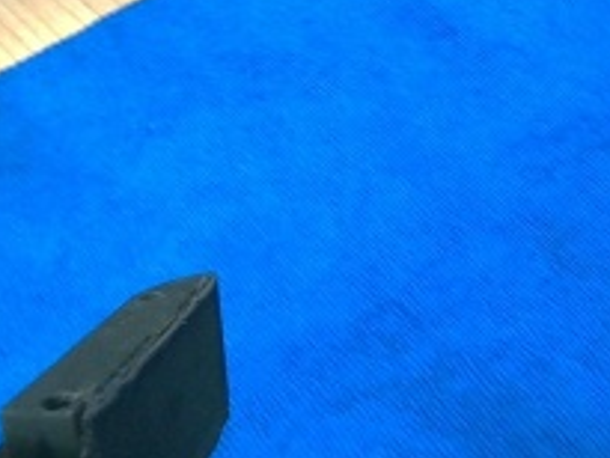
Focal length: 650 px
Query: Which is nearer to us in this shot, the point at <299, 206> or the point at <209, 7>? Answer in JSON.
Result: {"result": "point at <299, 206>"}
Query: Work out how far the point at <25, 212> is from the point at <141, 96>. Report lengths in m. Round it. Answer in JSON.
Result: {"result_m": 0.05}
Query: Looking at this photo, what's the depth of the point at <340, 13>, in m? Round it. Answer in JSON.
Result: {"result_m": 0.22}
Query: Find the distance between the point at <593, 275> and the camera. Report lengths in m. Round it. Answer in JSON.
Result: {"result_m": 0.15}
Query: Now determine: the point at <248, 16> or the point at <25, 212>, which is farther from the camera? Answer in JSON.
Result: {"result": "point at <248, 16>"}
